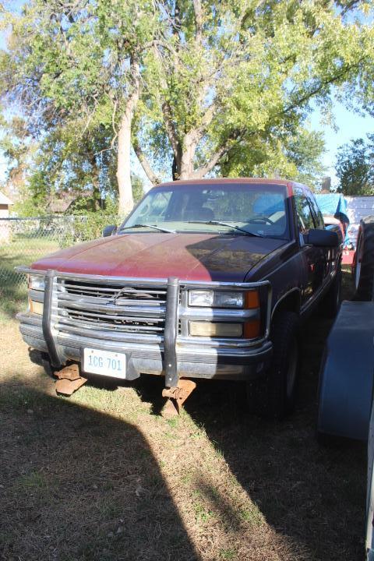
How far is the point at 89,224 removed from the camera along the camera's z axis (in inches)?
416

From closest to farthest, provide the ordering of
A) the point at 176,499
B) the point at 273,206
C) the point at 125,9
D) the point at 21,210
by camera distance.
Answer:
1. the point at 176,499
2. the point at 273,206
3. the point at 125,9
4. the point at 21,210

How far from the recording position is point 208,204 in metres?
4.39

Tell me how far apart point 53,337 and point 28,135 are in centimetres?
1542

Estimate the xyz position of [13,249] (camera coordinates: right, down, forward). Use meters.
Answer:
(-4.95, -0.88, 12.51)

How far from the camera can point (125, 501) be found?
260 cm

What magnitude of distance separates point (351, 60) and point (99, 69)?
29.7 feet

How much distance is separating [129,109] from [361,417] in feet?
39.4

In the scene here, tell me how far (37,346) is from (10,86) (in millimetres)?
13452

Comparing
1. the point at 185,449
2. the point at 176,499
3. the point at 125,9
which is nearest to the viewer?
the point at 176,499

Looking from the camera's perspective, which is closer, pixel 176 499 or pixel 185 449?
pixel 176 499

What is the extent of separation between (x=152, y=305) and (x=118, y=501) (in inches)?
47.8

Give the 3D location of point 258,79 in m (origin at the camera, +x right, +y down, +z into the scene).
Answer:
(2.39, -6.76, 14.70)

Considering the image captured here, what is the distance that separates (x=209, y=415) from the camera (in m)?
3.62

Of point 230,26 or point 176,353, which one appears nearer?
point 176,353

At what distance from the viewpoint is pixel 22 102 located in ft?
46.3

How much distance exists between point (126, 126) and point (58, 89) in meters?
2.41

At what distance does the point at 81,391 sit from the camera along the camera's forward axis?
4020 mm

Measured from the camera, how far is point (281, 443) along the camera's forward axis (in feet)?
10.5

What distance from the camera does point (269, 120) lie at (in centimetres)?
1722

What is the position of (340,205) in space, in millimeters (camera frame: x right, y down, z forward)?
(4872, -2393, 13938)

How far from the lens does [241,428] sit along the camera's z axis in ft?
11.1

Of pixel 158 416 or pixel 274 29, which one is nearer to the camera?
pixel 158 416
